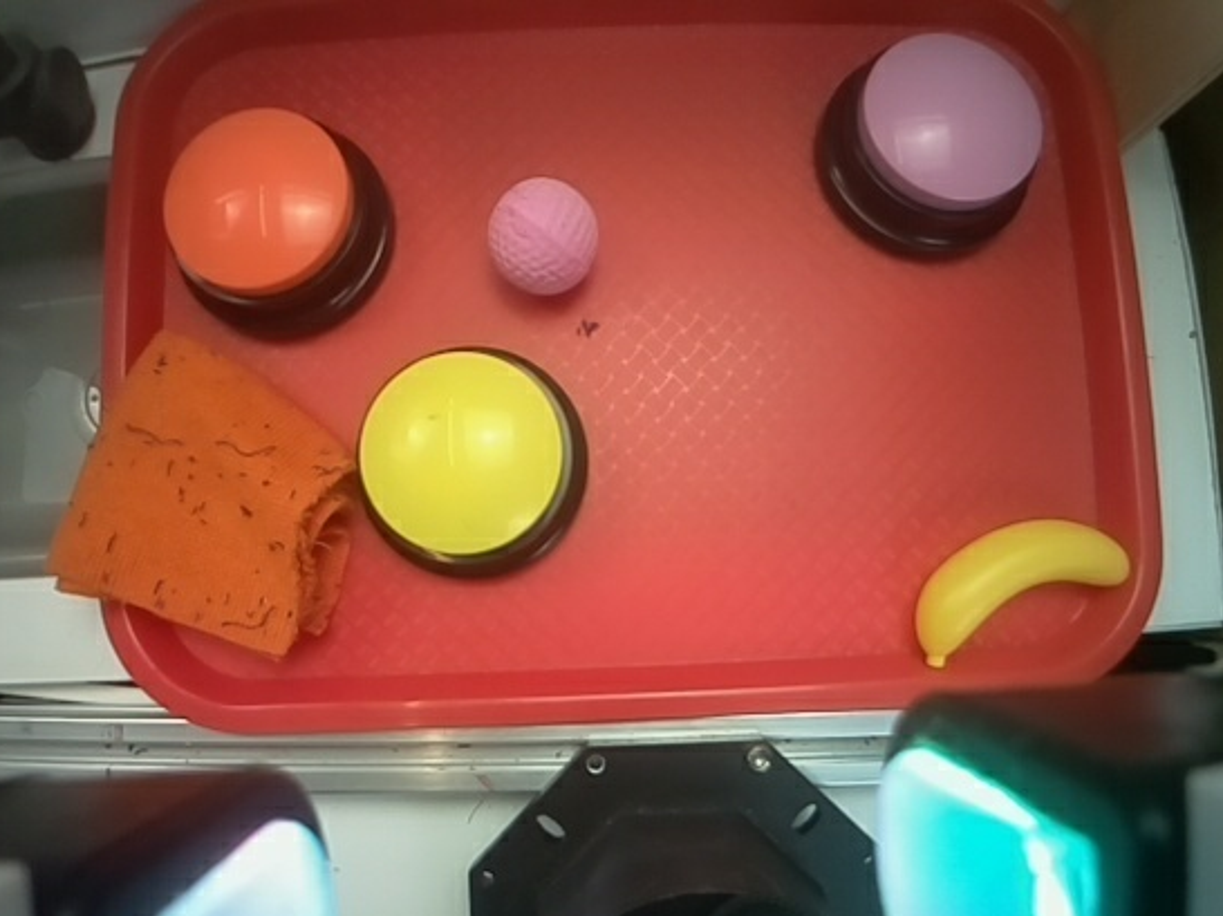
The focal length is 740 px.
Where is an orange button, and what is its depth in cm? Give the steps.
Pixel: (274, 204)
Edge pixels: (171, 247), (345, 159)
Apparent span = √((345 - 171)² + (247 - 159)²) = 195 px
Physical span ≈ 7.0 cm
Depth = focal length · physical span / apparent span = 740 · 7.0 / 195 = 26.6 cm
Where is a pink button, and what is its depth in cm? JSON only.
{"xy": [946, 131], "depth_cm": 26.0}
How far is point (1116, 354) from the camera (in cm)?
28.0
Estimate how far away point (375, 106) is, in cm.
29.2
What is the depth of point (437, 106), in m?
0.292
